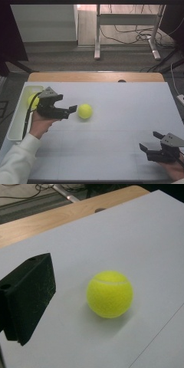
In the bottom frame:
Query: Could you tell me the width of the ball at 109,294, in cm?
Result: 6 cm
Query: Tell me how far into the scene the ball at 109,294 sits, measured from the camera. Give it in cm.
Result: 21 cm
